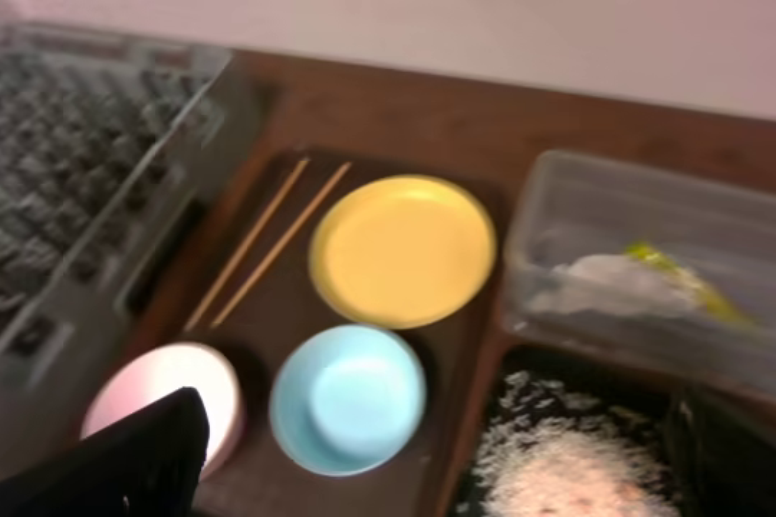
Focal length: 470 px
How far does the arm still need to advance before the fingertips are even with the bowl at <347, 410>? No need to be exact.
Around 241 millimetres
Would you need to slide right to line up with the bowl at <347, 410>?
No
